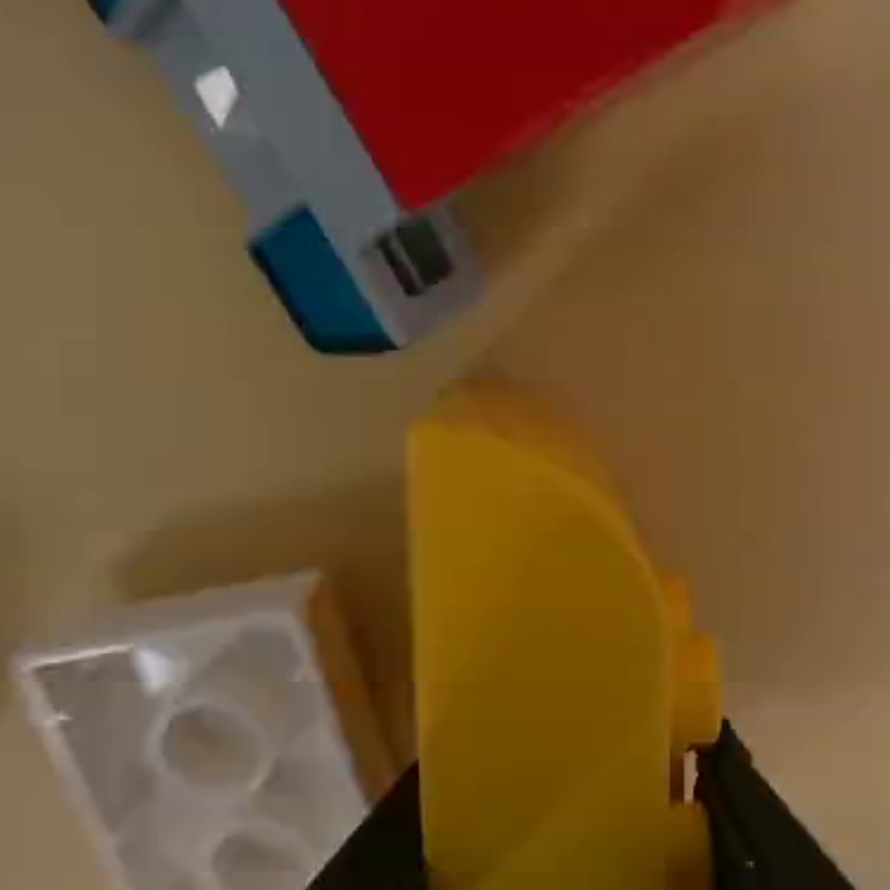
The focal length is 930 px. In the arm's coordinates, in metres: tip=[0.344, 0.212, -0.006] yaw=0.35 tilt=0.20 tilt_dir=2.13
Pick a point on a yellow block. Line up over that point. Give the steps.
Yellow block: pixel (538, 692)
Going straight down, the gripper lands at: (576, 798)
Error right in the picture ≈ -0.002 m
Error up in the picture ≈ 0.024 m
Picture right, in the arm's axes = (cos(yaw), sin(yaw)) = (cos(0.35), sin(0.35)) = (0.939, 0.343)
Picture up, in the arm's axes = (-sin(yaw), cos(yaw)) = (-0.343, 0.939)
Move = error right × picture right + error up × picture up = -0.002 × (0.939, 0.343) + 0.024 × (-0.343, 0.939) = (-0.010, 0.022) m
Target = tip + move = (0.344, 0.212) + (-0.010, 0.022) = (0.334, 0.234) m
Length of the move = √((-0.010)² + 0.022²) = 0.024 m
Lined up already (within 0.02 m)? 0.024 ≥ 0.02, so no
